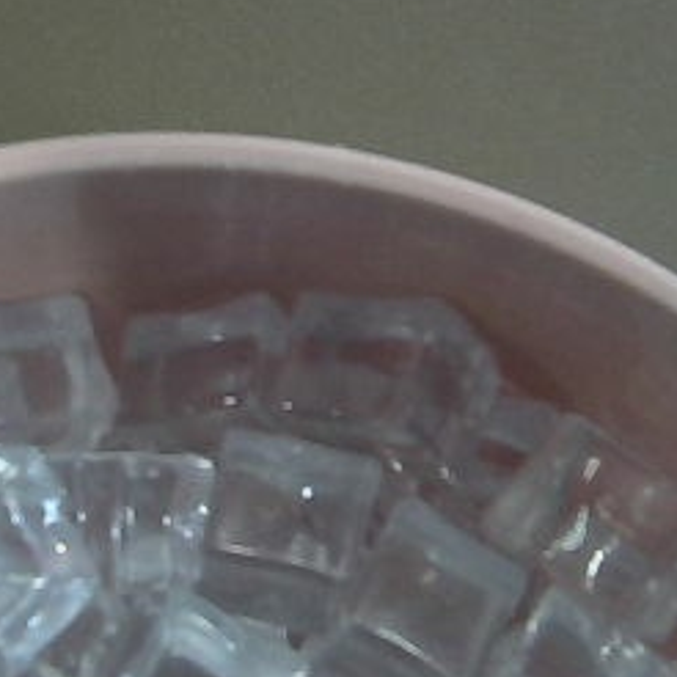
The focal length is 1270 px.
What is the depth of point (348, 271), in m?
0.166
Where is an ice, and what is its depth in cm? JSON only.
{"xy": [295, 499], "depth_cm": 17.5}
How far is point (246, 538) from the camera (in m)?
0.175
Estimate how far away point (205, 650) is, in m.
0.167
